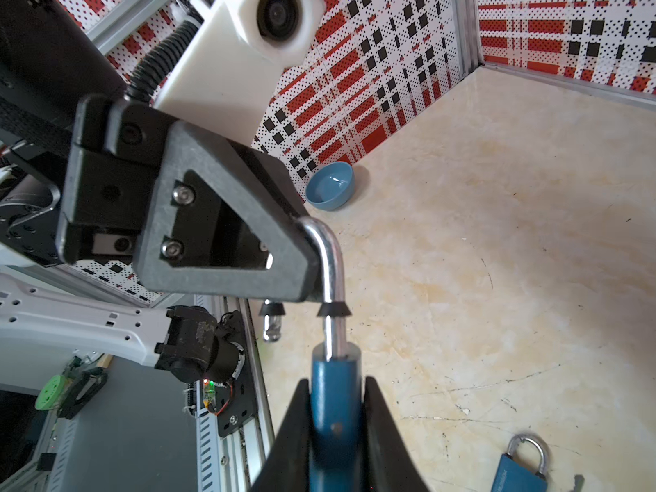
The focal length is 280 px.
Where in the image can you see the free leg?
(272, 326)

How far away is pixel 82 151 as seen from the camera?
0.327 feet

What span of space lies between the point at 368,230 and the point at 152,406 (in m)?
0.527

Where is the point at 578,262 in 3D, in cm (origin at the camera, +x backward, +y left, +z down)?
(-33.6, -30.9, 1.9)

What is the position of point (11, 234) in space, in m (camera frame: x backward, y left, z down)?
(-0.187, 0.211, -0.007)

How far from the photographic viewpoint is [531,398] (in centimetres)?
29.3

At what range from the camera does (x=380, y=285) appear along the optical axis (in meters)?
0.451

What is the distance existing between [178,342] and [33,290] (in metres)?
0.180

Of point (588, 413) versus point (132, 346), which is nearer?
point (588, 413)

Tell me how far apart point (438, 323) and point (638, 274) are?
22.1cm

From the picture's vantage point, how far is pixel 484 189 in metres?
0.452

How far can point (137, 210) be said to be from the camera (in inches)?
4.61

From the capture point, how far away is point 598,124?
1.369ft

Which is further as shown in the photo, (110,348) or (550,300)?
(110,348)

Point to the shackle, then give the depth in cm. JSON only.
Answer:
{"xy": [331, 255], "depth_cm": 8.6}

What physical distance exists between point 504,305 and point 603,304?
0.095 metres

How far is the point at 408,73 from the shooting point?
2.127 feet

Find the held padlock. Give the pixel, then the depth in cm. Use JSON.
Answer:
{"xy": [333, 409], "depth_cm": 7.4}

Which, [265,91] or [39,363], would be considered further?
[39,363]

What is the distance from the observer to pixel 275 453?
0.064m
